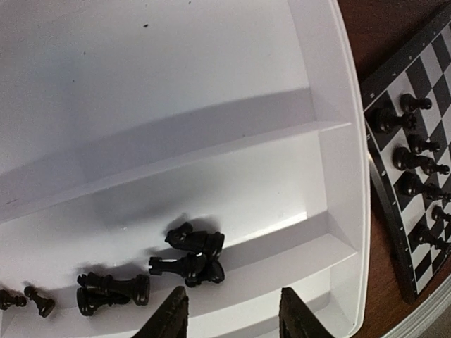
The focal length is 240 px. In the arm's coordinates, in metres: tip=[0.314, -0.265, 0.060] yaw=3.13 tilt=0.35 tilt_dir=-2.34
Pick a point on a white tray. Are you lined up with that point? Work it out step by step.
White tray: pixel (213, 115)
Where the gripper would land: (218, 258)
Gap right in the picture ≈ 0.000 m
Gap up in the picture ≈ 0.078 m
Picture right, in the arm's axes = (cos(yaw), sin(yaw)) = (cos(3.13), sin(3.13)) = (-1.000, 0.012)
Picture up, in the arm's axes = (-sin(yaw), cos(yaw)) = (-0.012, -1.000)
Move = gap right × picture right + gap up × picture up = 0.000 × (-1.000, 0.012) + 0.078 × (-0.012, -1.000) = (-0.001, -0.078) m
Goal = tip + move = (0.314, -0.265) + (-0.001, -0.078) = (0.313, -0.343) m
Distance to move = √((-0.001)² + (-0.078)²) = 0.078 m
Lined up (within 0.02 m)? 0.078 ≥ 0.02, so no
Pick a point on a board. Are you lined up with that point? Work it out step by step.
Board: pixel (417, 70)
Where the gripper would land: (218, 258)
Gap right in the picture ≈ 0.162 m
Gap up in the picture ≈ 0.128 m
Picture right, in the arm's axes = (cos(yaw), sin(yaw)) = (cos(3.13), sin(3.13)) = (-1.000, 0.012)
Picture up, in the arm's axes = (-sin(yaw), cos(yaw)) = (-0.012, -1.000)
Move = gap right × picture right + gap up × picture up = 0.162 × (-1.000, 0.012) + 0.128 × (-0.012, -1.000) = (-0.164, -0.126) m
Goal = tip + move = (0.314, -0.265) + (-0.164, -0.126) = (0.150, -0.391) m
Distance to move = √((-0.164)² + (-0.126)²) = 0.207 m
Lined up (within 0.02 m)? 0.207 ≥ 0.02, so no
